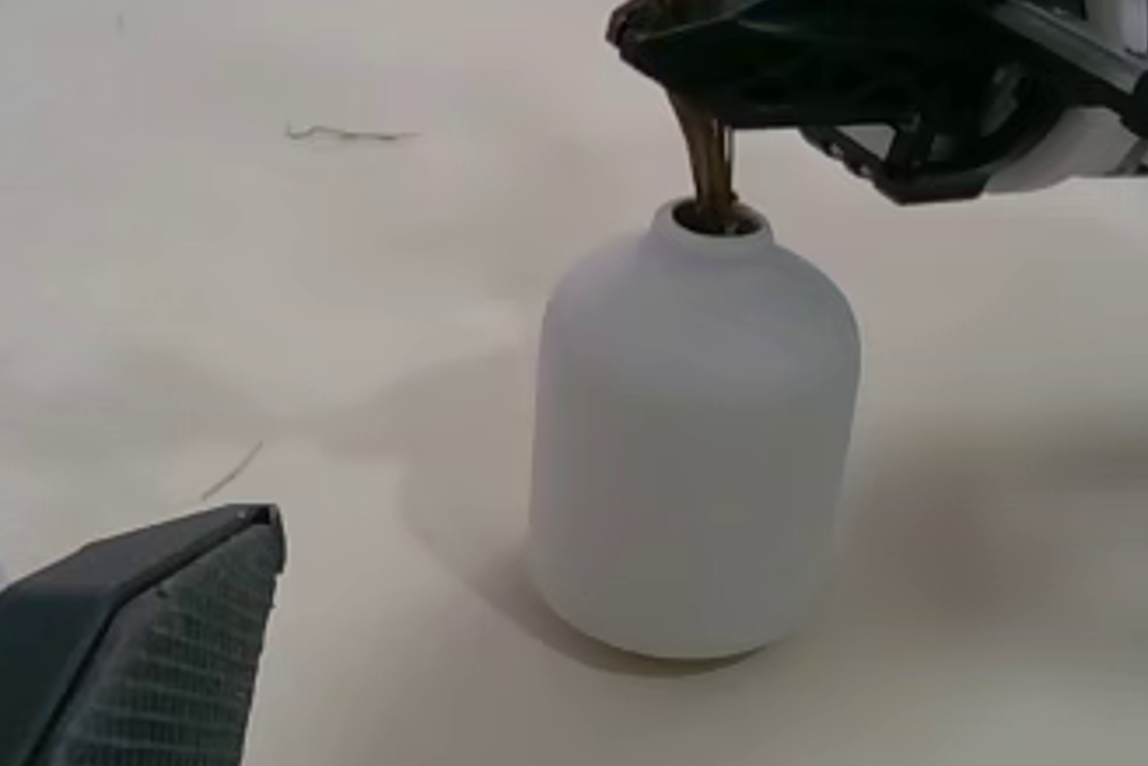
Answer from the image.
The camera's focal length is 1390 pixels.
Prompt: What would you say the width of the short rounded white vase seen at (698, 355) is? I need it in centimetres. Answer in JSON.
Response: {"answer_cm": 6.6}

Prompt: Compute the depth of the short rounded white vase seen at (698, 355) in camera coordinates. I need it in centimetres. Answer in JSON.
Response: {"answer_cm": 27.5}

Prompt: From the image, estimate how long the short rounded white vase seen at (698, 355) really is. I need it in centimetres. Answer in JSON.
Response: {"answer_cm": 9.4}

